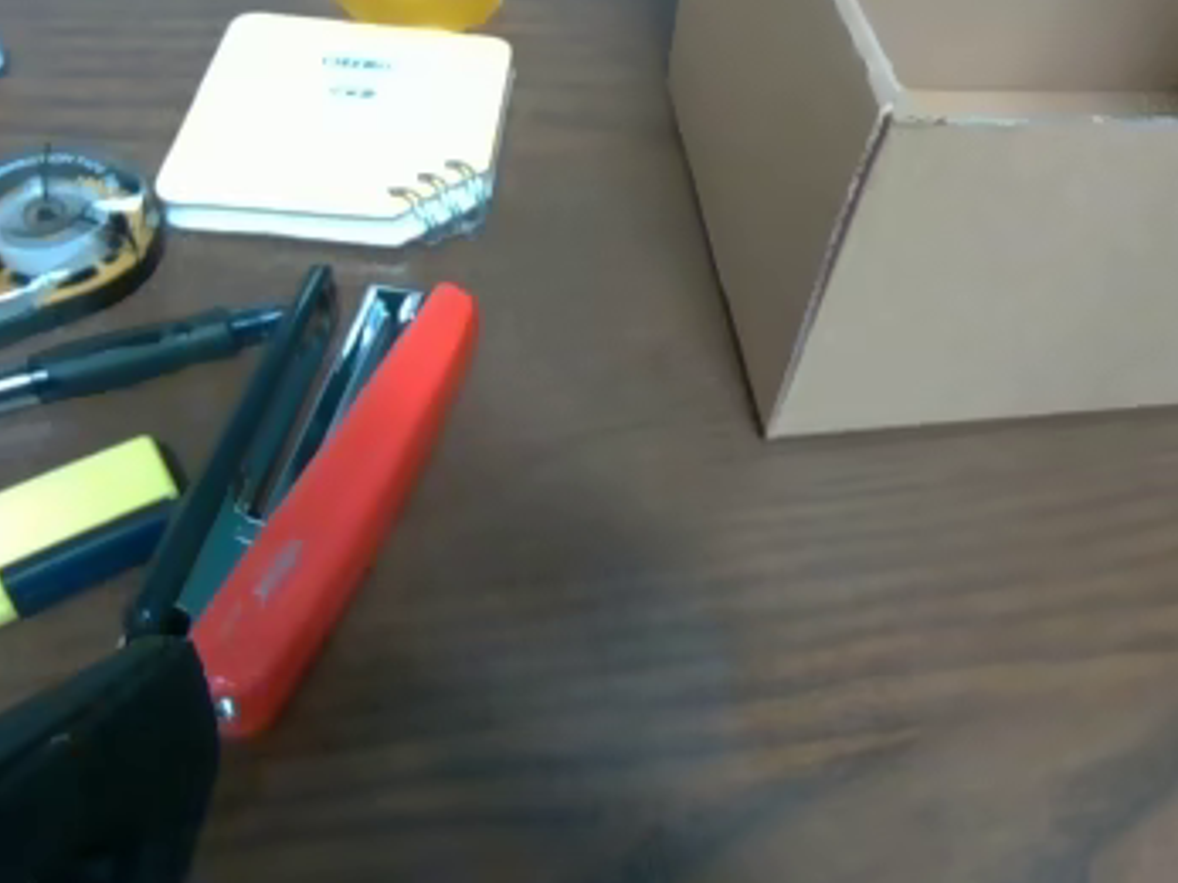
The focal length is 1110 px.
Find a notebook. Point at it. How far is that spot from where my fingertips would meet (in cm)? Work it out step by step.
Where the fingertips would meet: pixel (698, 700), depth ≈ 9.5 cm
Notebook: pixel (337, 144), depth ≈ 28.7 cm
Ahead = object depth − fingertip depth = 28.7 − 9.5 = 19.2 cm
Right of the fingertips ≈ -9.6 cm
Down from the fingertips ≈ -7.7 cm
Total distance = √(ahead² + right² + down²) = √(19.2² + (-9.6)² + (-7.7)²) = 22.8 cm
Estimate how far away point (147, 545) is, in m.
0.214
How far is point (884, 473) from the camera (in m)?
0.264
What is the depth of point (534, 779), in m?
0.207
